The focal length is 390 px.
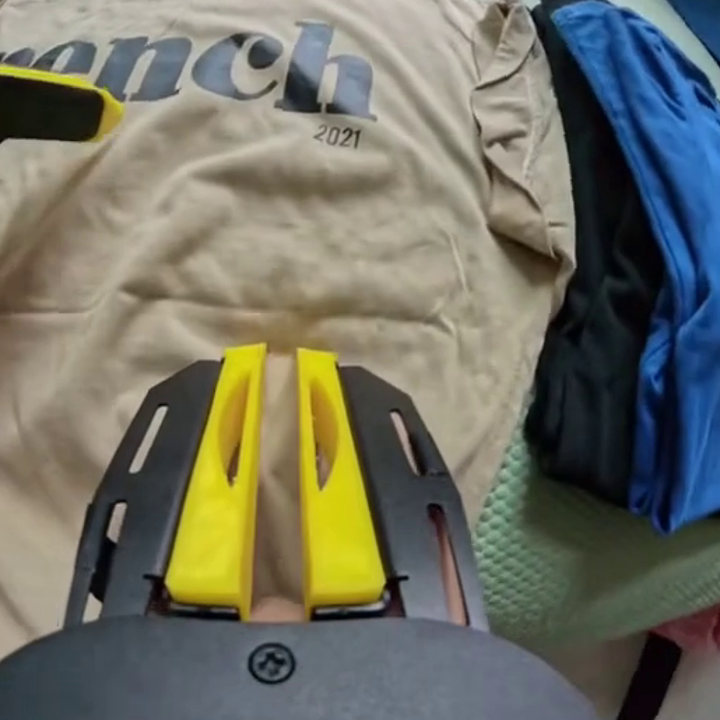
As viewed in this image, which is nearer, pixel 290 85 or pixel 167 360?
pixel 167 360

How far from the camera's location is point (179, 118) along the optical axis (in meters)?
0.178

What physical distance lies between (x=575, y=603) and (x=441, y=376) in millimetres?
161

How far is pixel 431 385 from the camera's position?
17.8 cm

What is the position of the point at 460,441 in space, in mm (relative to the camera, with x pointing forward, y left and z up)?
(177, -47, -36)

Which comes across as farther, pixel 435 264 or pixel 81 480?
pixel 435 264

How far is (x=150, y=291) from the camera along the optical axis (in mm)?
151

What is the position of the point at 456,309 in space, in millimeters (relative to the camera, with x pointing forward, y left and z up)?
(191, -48, 24)

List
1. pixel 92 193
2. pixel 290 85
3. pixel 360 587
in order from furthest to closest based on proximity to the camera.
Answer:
pixel 290 85 → pixel 92 193 → pixel 360 587

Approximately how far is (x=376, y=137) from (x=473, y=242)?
0.254 feet

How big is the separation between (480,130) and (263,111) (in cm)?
13.2

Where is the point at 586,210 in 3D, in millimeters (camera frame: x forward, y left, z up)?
(189, -125, 79)

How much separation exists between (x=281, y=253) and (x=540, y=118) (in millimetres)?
197

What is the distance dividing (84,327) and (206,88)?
0.156 meters

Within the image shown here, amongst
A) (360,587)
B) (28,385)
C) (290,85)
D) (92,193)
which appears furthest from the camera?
(290,85)

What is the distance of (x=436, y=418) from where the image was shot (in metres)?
0.176

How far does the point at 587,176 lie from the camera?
0.625 feet

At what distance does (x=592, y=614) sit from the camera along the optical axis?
0.197 m

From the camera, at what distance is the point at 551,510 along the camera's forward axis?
181 mm

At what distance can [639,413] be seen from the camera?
0.506 ft

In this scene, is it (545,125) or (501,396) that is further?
(545,125)

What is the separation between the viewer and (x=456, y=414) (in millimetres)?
179

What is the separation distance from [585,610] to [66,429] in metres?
0.296
